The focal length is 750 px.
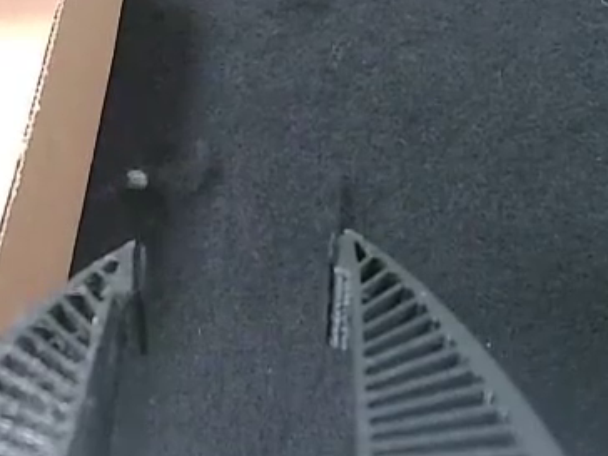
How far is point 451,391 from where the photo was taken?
0.101m

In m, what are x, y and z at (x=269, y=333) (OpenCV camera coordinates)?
(-0.010, 0.031, 0.224)

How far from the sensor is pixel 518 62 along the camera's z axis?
0.263 metres

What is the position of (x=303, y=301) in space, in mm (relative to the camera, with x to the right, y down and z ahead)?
(0, 22, 228)

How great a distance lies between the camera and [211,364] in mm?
221

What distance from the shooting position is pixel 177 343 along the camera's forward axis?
0.225 metres

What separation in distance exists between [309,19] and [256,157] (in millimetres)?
63

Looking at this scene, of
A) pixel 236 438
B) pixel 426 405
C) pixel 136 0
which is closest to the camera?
pixel 426 405

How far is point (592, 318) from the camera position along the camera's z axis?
22.0cm

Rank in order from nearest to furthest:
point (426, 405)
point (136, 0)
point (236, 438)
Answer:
point (426, 405) < point (236, 438) < point (136, 0)

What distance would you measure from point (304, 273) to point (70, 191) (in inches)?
3.08

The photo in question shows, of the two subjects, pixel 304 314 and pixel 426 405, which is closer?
pixel 426 405

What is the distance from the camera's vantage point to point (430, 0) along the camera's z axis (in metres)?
0.279

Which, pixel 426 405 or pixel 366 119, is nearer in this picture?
pixel 426 405

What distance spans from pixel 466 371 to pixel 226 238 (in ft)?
0.473

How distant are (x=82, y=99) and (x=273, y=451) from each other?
0.126m

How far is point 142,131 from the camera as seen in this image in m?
0.261

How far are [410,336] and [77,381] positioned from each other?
0.047 metres

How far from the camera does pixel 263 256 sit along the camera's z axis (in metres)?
0.236

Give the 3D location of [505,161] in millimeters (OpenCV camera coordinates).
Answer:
(64, -21, 245)

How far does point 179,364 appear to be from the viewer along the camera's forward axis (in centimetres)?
22.2

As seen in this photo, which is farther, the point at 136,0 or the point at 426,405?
the point at 136,0

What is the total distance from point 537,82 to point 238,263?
0.118 metres
